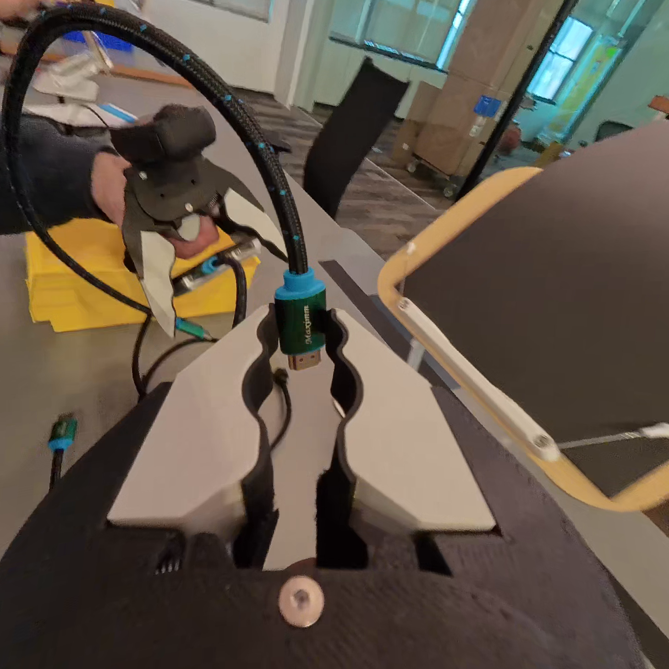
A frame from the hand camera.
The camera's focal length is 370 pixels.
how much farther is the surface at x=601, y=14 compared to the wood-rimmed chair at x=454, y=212 roughly 417 centimetres
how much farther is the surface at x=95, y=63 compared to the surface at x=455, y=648 roughly 110 centimetres
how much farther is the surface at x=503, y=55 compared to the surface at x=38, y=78 roughly 205 centimetres
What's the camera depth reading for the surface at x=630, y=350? roughly 35 centimetres
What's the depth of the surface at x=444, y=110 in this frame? roughly 370 centimetres
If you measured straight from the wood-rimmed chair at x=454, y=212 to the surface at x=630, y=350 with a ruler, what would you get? roughly 24 centimetres
